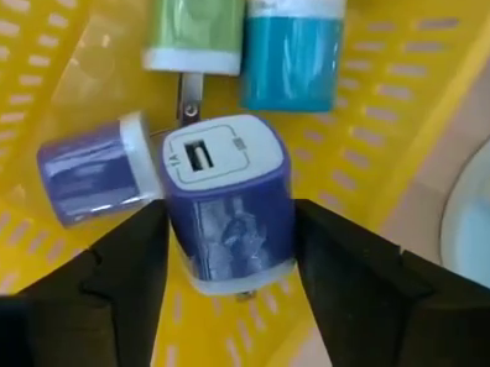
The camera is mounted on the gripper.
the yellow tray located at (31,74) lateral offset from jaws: Left by 61 millimetres.
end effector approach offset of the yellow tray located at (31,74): 32 millimetres.
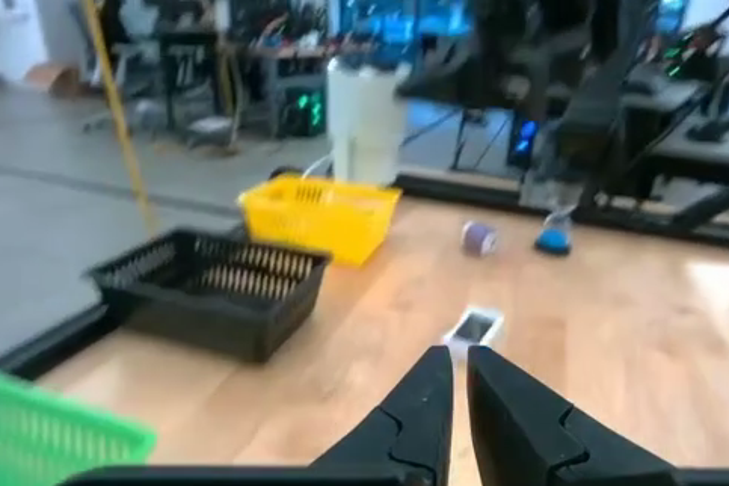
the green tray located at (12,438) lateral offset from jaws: Left by 208 millimetres.
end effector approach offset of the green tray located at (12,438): 101 millimetres.
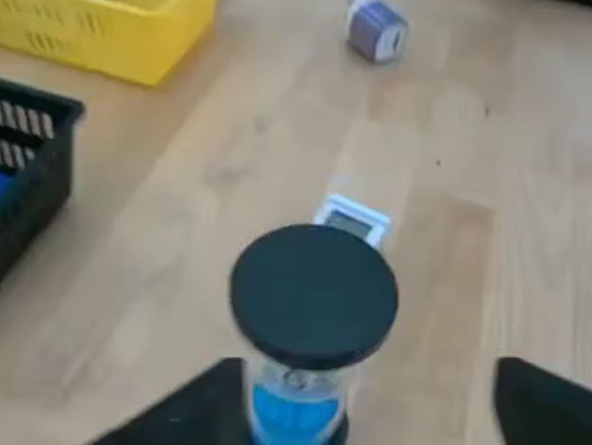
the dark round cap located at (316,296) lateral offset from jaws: Left by 10 millimetres.
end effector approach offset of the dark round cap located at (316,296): 43 millimetres.
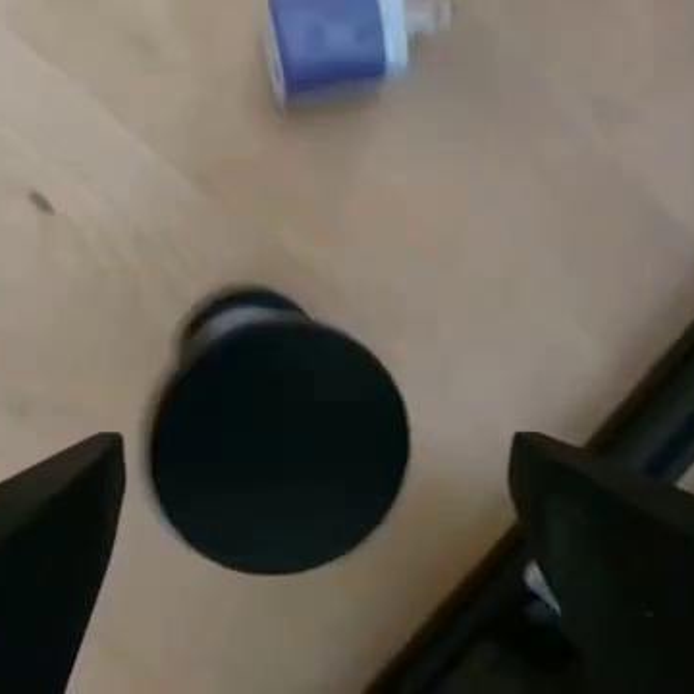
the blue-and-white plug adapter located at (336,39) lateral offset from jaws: Right by 11 millimetres.
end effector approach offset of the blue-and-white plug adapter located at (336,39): 91 millimetres.
